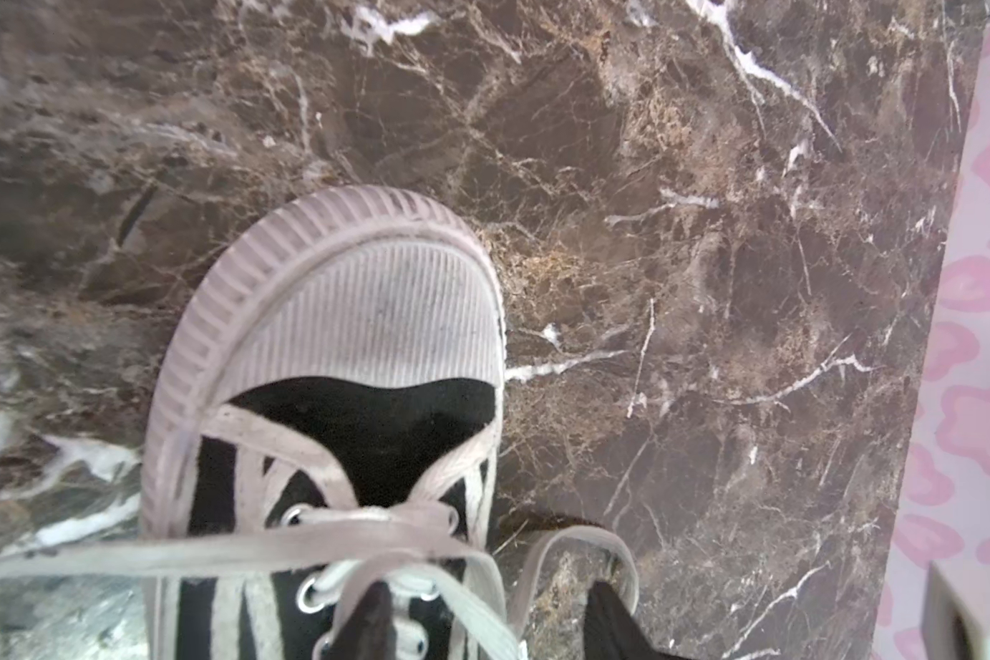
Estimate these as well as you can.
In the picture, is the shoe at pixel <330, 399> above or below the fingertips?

above

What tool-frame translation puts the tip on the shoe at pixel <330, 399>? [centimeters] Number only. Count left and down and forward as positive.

[3.7, -2.1, 3.9]

